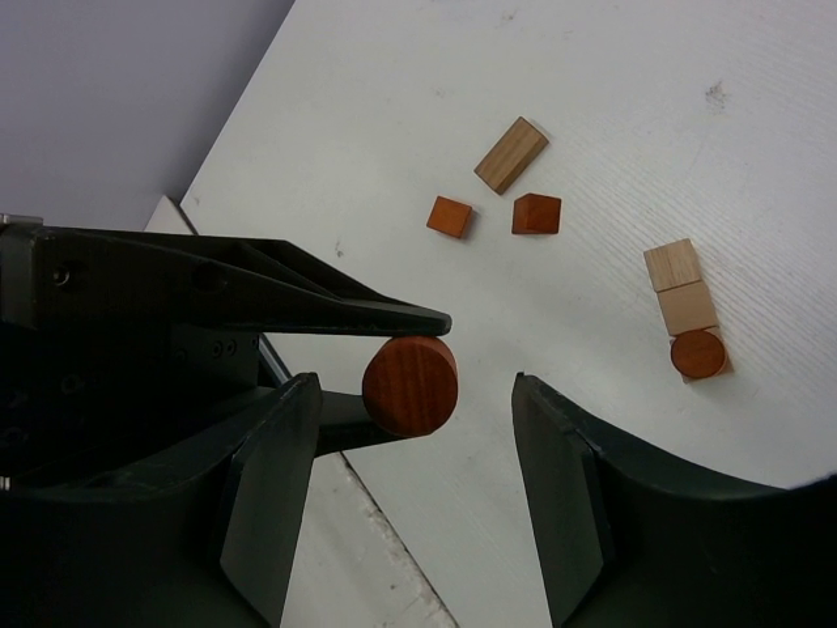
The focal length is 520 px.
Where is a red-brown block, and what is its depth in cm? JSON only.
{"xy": [536, 209], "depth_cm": 41.3}
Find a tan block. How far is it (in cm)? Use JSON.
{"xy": [672, 264], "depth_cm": 34.0}
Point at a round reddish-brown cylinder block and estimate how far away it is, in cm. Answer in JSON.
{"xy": [411, 382], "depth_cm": 15.7}
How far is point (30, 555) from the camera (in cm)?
4.5
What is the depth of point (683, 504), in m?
0.05
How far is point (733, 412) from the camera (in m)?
0.34
